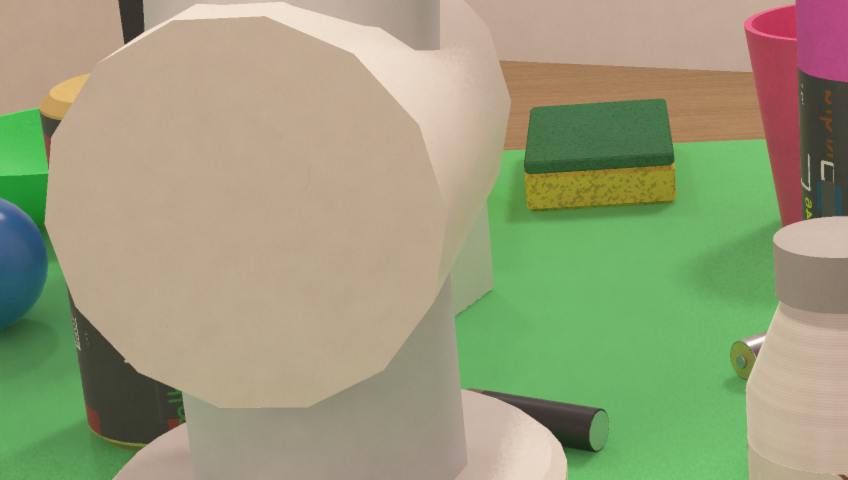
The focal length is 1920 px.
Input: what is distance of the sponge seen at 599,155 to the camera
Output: 869 millimetres
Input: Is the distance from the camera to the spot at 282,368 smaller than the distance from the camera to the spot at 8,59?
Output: yep
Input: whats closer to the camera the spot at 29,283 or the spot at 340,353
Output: the spot at 340,353
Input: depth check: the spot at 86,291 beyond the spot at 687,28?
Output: nope
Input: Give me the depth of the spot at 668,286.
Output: 765 millimetres
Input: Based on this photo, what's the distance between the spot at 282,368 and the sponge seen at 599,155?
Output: 416 millimetres
